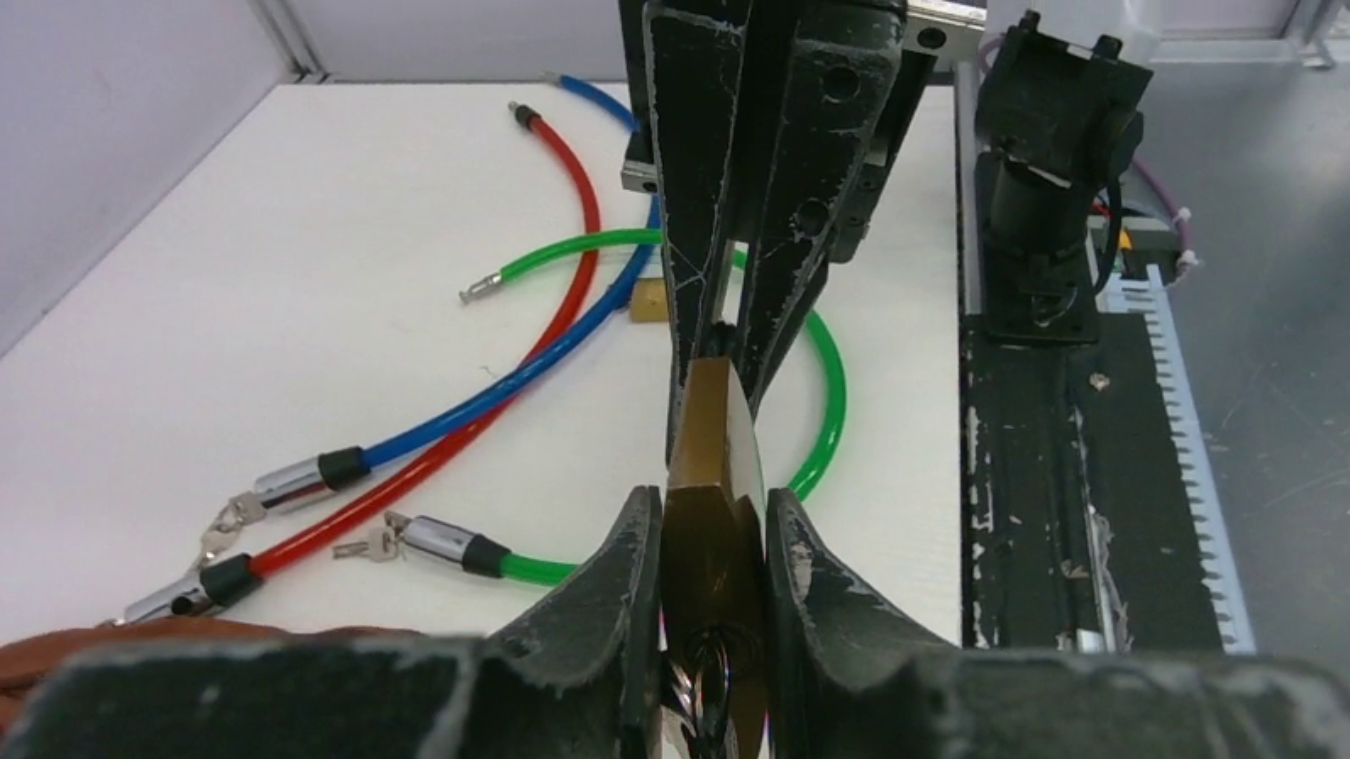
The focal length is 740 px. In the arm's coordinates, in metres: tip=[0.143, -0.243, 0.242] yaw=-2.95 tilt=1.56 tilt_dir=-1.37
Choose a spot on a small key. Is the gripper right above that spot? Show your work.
Small key: at (376, 546)
Going straight down, the gripper lands at: (720, 500)
Error right in the image ≈ -0.226 m
Error up in the image ≈ 0.119 m, after correcting for the viewing angle (in raw pixels, the point is below the landing spot)
Image right, in the arm's axes = (cos(yaw), sin(yaw)) = (cos(-2.95), sin(-2.95)) = (-0.982, -0.190)
Image up, in the arm's axes = (-sin(yaw), cos(yaw)) = (0.190, -0.982)
Move = error right × image right + error up × image up = -0.226 × (-0.982, -0.190) + 0.119 × (0.190, -0.982) = (0.245, -0.074) m
Goal = tip + move = (0.143, -0.243) + (0.245, -0.074) = (0.388, -0.317) m
Length of the move = √(0.245² + (-0.074)²) = 0.256 m
Lined up (within 0.02 m)? 0.256 ≥ 0.02, so no
